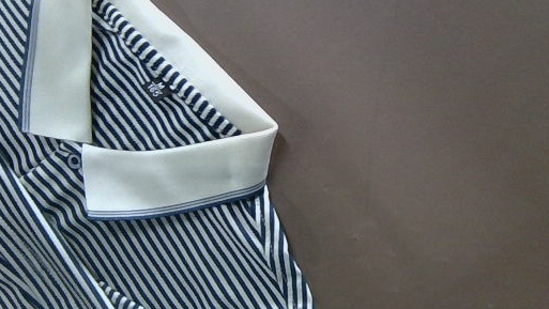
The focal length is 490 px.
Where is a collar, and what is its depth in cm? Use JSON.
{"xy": [161, 182], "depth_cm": 31.6}
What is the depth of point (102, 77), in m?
0.322
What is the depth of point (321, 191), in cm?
30.9
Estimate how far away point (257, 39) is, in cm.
31.3
